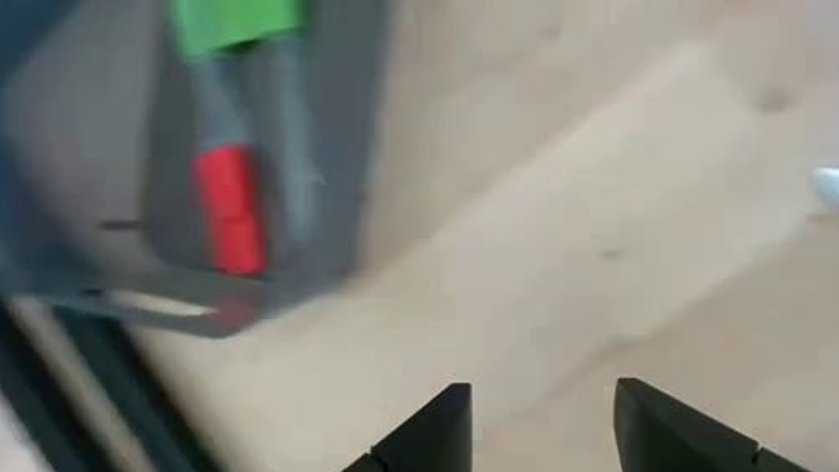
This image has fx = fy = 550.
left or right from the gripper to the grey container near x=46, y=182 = left
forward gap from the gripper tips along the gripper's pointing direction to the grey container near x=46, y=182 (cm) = 19.4
